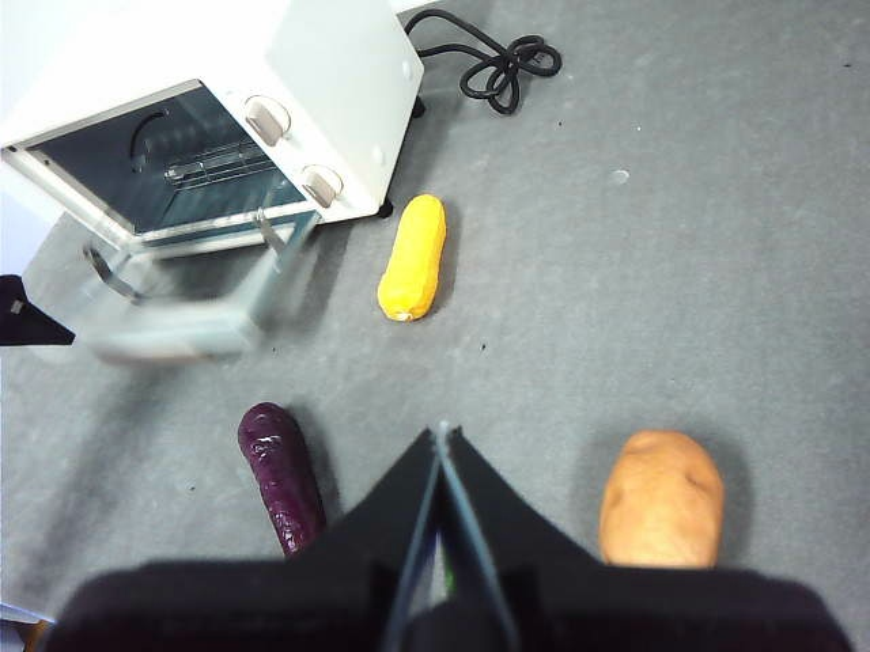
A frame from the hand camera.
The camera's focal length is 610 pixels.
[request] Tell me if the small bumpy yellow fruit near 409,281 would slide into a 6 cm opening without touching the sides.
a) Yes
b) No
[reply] a)
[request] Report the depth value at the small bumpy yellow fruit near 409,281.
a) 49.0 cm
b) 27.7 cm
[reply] a)
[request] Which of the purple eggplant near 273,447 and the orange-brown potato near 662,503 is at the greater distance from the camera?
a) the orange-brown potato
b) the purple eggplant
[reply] b)
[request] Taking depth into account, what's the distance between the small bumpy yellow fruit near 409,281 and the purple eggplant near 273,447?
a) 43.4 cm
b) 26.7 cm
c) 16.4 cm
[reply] c)
